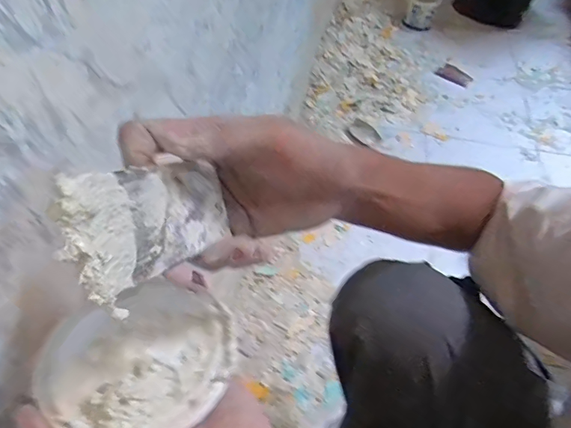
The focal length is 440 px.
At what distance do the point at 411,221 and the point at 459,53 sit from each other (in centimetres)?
132.6

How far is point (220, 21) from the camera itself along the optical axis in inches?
20.22

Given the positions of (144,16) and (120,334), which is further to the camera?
(144,16)

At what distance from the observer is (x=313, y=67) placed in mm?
1264

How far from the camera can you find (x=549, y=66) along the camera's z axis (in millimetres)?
1521

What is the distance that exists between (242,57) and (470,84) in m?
1.013

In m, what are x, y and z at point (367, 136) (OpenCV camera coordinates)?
(0.223, -0.212, 1.208)

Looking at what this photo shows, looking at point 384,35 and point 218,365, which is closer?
point 218,365

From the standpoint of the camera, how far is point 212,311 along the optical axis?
0.279 metres

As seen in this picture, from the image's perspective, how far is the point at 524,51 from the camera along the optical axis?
1547 millimetres

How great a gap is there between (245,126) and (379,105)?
112.0 centimetres

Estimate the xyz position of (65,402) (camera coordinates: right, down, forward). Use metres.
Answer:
(-0.116, 0.099, 0.236)

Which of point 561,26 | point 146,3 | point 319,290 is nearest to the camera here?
point 146,3

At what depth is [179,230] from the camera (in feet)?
0.733

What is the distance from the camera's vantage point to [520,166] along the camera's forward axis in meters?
1.232

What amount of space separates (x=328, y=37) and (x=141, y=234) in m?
1.293

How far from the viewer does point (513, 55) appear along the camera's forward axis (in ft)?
4.987

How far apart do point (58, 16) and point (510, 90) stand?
1481 millimetres

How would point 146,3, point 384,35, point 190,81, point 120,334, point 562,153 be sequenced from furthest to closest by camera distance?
point 384,35, point 562,153, point 190,81, point 146,3, point 120,334

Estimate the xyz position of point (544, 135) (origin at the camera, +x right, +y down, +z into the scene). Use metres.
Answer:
(0.757, -0.229, 1.282)

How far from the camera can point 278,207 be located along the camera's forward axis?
0.282m

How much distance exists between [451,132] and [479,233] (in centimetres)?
90.0

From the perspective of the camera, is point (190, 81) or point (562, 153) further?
point (562, 153)
